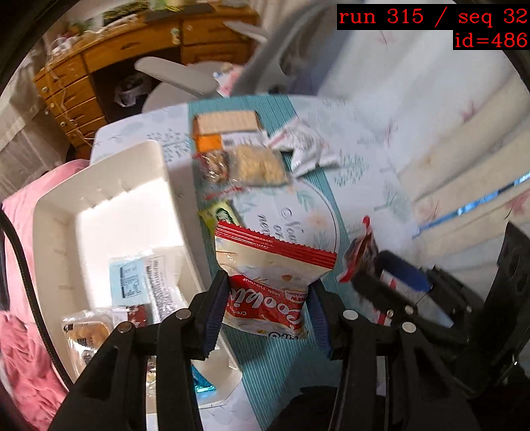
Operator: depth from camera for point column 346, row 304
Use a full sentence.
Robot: Relative to the camera, point column 346, row 304 sits at a depth of 290 millimeters.
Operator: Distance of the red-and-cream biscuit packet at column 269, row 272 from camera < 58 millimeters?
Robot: No.
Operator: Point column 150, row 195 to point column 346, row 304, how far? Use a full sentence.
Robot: The straight-line distance between point column 150, row 195 and point column 346, row 304 is 352 millimeters.
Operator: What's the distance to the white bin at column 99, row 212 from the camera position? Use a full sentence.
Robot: Relative to the camera, the white bin at column 99, row 212 sits at a depth of 253 millimeters.
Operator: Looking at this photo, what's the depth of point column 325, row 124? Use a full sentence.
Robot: The depth of point column 325, row 124 is 405 millimeters.
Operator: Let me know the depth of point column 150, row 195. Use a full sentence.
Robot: Point column 150, row 195 is at a depth of 279 millimeters.
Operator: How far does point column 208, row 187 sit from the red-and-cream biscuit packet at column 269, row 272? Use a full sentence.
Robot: The distance of the red-and-cream biscuit packet at column 269, row 272 from point column 208, row 187 is about 210 millimeters.
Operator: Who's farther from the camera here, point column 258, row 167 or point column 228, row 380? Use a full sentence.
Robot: Looking at point column 258, row 167 and point column 228, row 380, the one further back is point column 258, row 167.
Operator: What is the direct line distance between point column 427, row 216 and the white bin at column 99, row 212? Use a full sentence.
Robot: Measured point to point, point column 427, row 216 and the white bin at column 99, row 212 are 635 millimeters apart.
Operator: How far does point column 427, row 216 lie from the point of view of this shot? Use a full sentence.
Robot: Along the camera's viewing axis, point column 427, row 216 is 345 millimeters out.
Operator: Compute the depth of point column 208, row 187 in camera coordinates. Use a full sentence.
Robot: The scene depth at point column 208, row 187 is 286 millimeters.
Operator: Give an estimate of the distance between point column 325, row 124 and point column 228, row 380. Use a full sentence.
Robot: The distance of point column 325, row 124 from point column 228, row 380 is about 491 millimeters.
